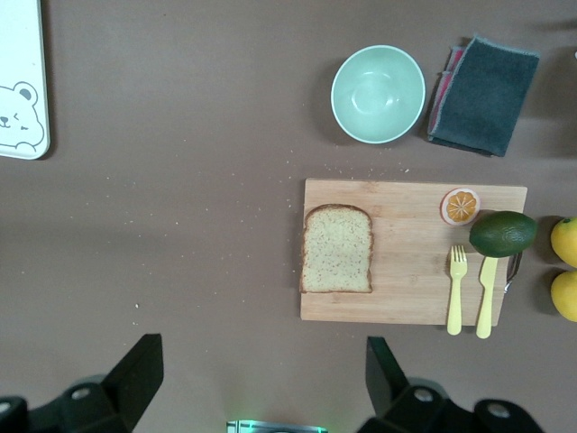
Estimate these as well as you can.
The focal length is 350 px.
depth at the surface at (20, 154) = 53 centimeters
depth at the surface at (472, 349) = 60 centimeters
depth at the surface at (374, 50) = 43 centimeters
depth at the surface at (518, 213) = 48 centimeters
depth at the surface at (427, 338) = 60 centimeters
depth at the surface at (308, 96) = 50 centimeters
